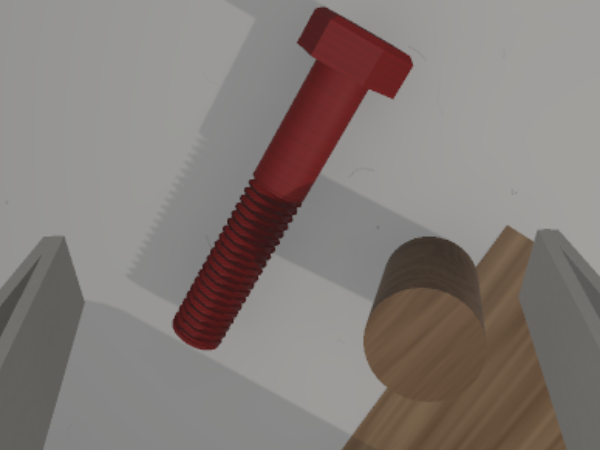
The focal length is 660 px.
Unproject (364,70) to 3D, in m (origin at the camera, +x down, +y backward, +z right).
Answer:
(-0.045, -0.193, 0.019)

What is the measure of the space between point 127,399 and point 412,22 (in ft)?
0.609

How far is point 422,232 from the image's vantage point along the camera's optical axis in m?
0.232

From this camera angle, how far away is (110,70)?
243mm

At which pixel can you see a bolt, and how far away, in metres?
[289, 167], 0.211 metres

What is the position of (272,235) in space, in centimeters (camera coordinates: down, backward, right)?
(0.4, -22.3, -0.9)

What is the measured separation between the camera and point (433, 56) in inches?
8.55

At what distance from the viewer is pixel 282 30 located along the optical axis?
0.226 meters

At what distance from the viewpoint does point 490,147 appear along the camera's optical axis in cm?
22.0

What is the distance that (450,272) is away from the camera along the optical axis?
0.195 metres

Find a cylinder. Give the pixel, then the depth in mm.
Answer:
(427, 322), 180 mm

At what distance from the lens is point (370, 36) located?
191 mm

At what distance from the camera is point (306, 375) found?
0.834 feet
